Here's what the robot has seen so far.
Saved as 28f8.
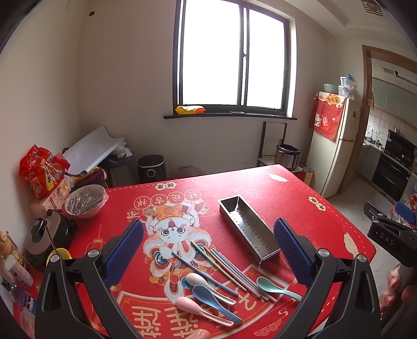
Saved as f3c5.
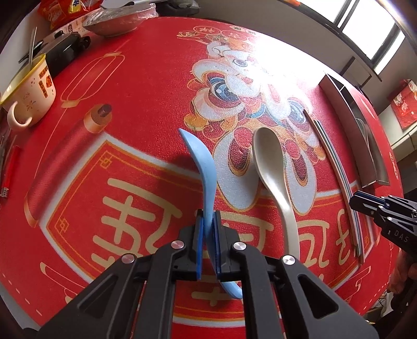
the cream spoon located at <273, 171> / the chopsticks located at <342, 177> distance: 134 millimeters.
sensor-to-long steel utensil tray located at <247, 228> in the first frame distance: 515 millimeters.
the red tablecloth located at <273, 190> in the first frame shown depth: 713 millimeters.
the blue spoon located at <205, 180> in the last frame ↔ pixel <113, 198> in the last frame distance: 83 millimeters.
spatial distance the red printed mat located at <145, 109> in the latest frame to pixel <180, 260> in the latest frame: 156 millimeters.
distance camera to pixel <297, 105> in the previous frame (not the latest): 1664 millimeters.
